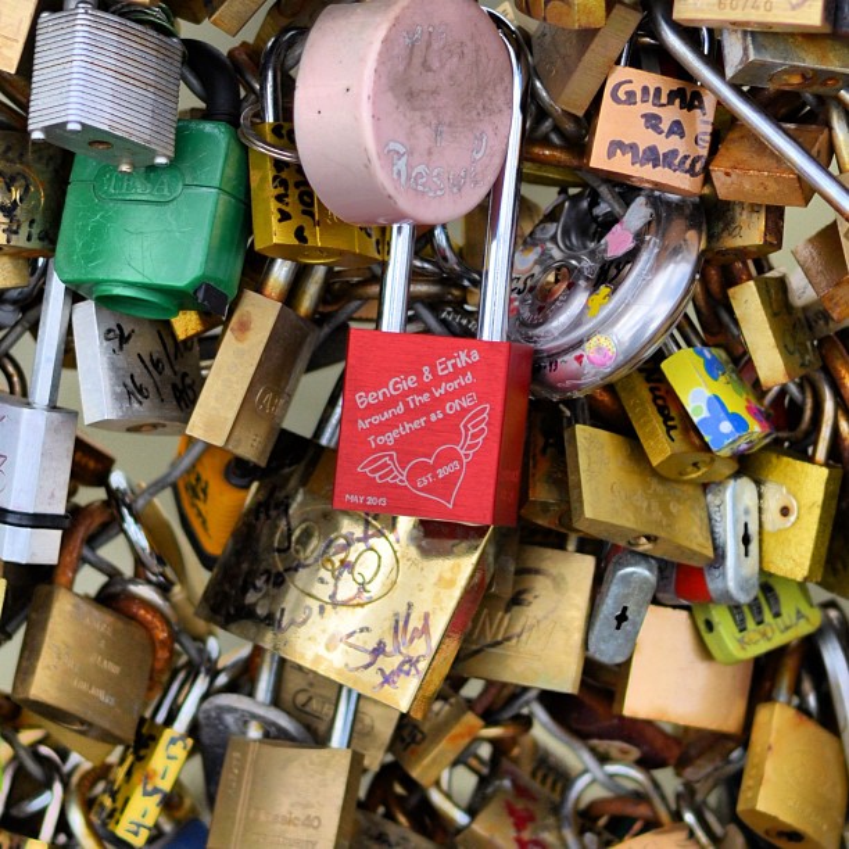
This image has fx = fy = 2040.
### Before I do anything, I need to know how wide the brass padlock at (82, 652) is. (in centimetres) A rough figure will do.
I'd estimate 3 centimetres.

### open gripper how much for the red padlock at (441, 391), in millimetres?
40 millimetres

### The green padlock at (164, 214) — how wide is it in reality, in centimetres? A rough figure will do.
Roughly 4 centimetres.

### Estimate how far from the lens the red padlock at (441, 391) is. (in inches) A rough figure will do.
17 inches.

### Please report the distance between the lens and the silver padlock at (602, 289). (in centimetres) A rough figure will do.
46 centimetres.

